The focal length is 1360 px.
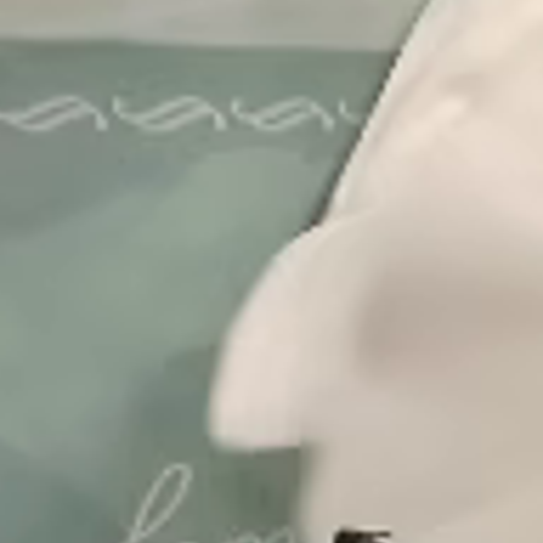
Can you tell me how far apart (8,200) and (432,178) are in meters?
0.13

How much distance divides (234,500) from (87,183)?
90 mm

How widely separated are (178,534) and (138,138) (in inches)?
4.03

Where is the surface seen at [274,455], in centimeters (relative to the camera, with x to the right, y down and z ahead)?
(0.1, 4.9, 36.1)

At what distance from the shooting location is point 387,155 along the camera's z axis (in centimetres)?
39.2

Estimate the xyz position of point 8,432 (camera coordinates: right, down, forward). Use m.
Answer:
(-0.063, 0.039, 0.323)

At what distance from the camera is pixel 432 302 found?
0.39 meters

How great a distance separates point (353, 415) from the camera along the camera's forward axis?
37.5cm

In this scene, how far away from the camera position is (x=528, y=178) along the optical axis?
16.32 inches

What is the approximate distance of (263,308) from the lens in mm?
365

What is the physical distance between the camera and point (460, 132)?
407mm

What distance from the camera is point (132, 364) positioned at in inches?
13.49

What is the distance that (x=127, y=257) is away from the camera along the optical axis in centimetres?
34.6

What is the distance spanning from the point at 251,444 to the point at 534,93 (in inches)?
5.77

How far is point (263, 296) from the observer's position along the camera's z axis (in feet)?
1.20

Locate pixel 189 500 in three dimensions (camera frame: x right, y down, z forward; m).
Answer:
(-0.021, 0.059, 0.346)

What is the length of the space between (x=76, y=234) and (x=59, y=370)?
0.113 feet

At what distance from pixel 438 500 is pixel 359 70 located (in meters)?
0.12
